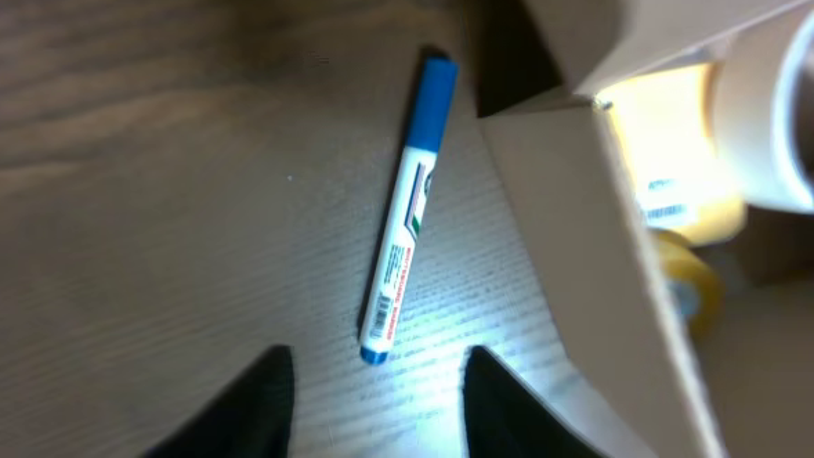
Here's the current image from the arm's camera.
Prompt: Should the camera pan right to bring the tape roll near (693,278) to the centre of the shot? Return JSON.
Response: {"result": "yes"}

Prompt: If the gripper moved sideways into the tape roll, which side of the gripper, left or right, would lead into the contact, as the camera sees it? Return JSON.
Response: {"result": "right"}

